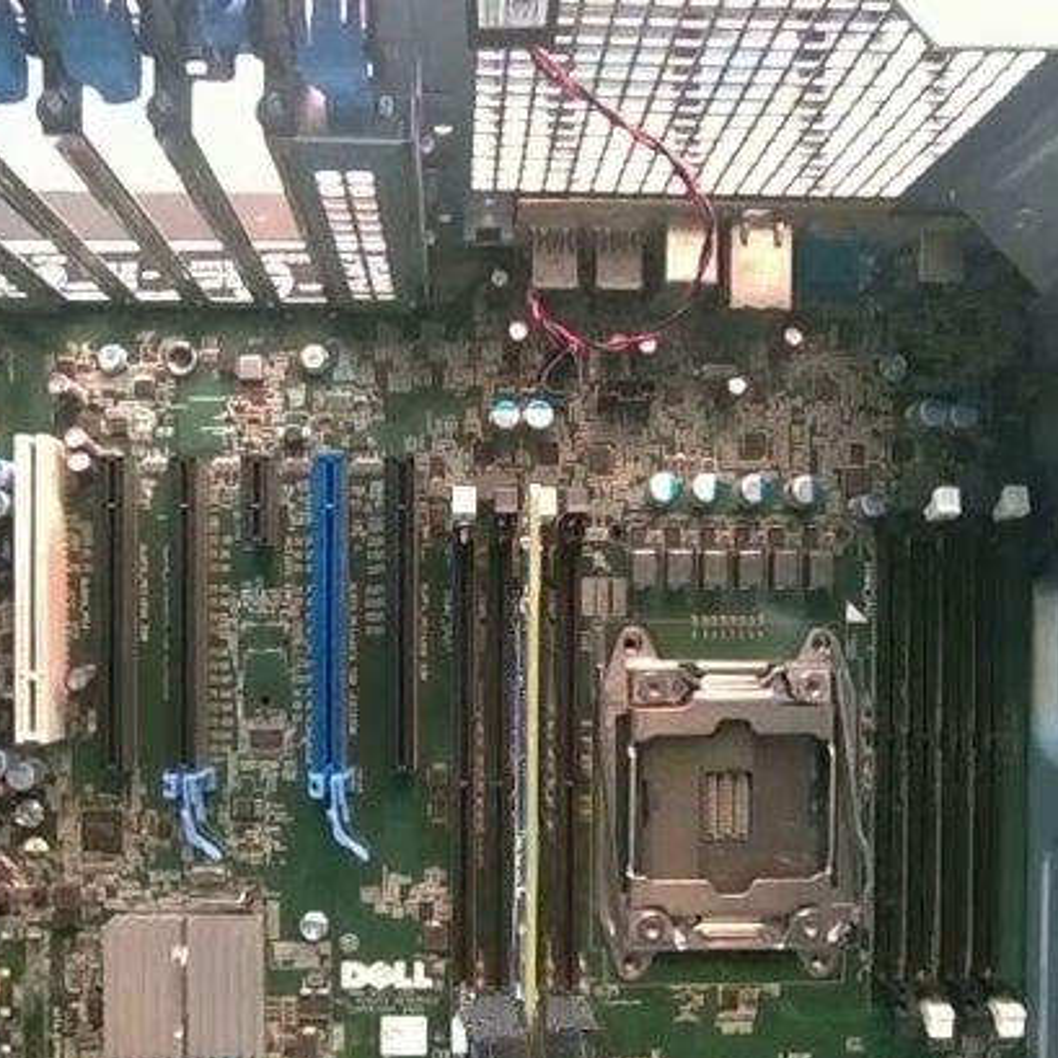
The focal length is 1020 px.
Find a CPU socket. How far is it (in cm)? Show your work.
Position in the image: (728, 764)
Opposite edges: (732, 660), (732, 950)
Apparent size = 950 − 660 = 290 px
Actual size ≈ 8.5 cm
Distance from the camera = focal length × actual size / apparent size = 1020 × 8.5 / 290 = 29.9 cm
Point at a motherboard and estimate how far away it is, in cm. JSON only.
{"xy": [422, 666], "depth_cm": 29.7}
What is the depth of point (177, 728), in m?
0.289
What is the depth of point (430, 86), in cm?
20.6
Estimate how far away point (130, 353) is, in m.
0.296
